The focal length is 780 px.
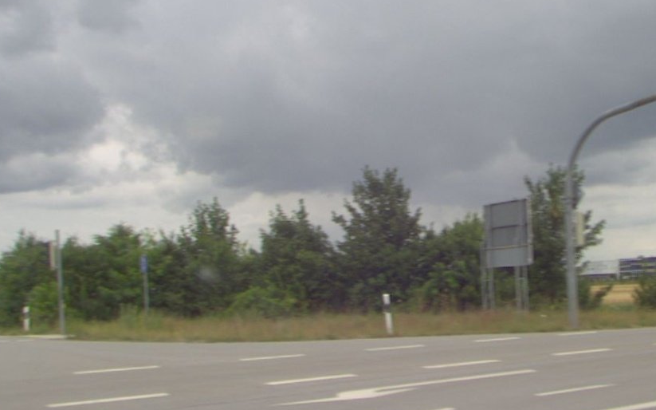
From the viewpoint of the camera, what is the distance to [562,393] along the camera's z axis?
9.47 m

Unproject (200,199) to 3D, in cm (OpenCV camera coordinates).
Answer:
(-566, -19, 3585)

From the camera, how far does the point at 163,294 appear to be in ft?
112

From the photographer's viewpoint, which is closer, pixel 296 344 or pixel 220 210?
pixel 296 344

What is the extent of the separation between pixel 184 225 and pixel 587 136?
2001cm

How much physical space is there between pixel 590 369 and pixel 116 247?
2793cm

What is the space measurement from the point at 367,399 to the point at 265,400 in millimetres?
1250

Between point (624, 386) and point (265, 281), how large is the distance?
26.1m

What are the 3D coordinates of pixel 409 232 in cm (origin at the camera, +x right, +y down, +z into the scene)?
(380, 121, 3619)

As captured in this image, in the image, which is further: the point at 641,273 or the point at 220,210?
the point at 220,210

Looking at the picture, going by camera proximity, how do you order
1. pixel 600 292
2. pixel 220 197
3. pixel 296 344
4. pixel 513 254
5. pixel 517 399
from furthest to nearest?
1. pixel 220 197
2. pixel 600 292
3. pixel 513 254
4. pixel 296 344
5. pixel 517 399

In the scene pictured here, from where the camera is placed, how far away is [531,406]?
8538 mm

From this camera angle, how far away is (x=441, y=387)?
1028cm

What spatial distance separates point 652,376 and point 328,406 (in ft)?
16.5

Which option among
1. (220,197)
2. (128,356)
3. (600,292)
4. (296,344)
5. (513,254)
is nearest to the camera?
(128,356)

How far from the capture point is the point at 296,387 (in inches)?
420

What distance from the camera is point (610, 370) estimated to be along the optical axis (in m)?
11.7

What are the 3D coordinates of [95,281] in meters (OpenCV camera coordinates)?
(-9.83, 3.15, 33.97)

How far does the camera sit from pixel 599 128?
21.5 meters

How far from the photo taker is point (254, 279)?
116 feet

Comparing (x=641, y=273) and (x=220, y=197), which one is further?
(x=220, y=197)

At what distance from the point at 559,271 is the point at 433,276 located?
17.1 ft

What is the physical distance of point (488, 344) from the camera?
17093 millimetres
